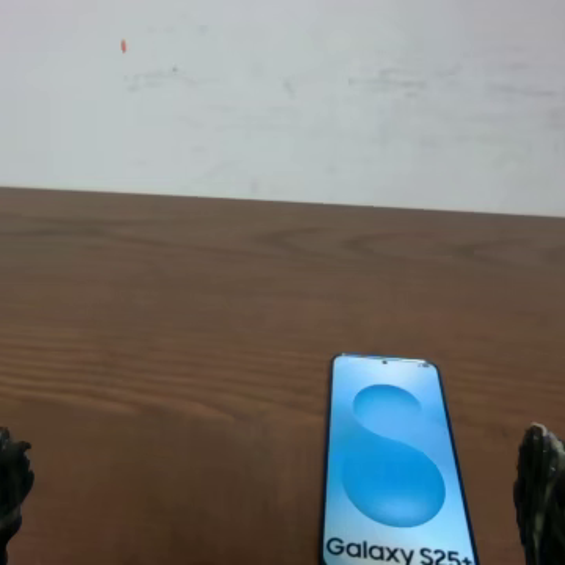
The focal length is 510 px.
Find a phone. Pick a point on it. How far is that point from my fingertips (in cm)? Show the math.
Where the fingertips would meet: at (271, 463), depth ≈ 9.5 cm
Phone: at (396, 520), depth ≈ 25.6 cm
Forward = object depth − fingertip depth = 25.6 − 9.5 = 16.1 cm
Right of the fingertips ≈ 6.1 cm
Down from the fingertips ≈ 8.6 cm
Total distance = √(forward² + right² + down²) = √(16.1² + 6.1² + 8.6²) = 19.2 cm
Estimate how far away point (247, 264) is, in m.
0.485
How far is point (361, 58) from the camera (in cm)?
53.0
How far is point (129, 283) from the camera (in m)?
0.449
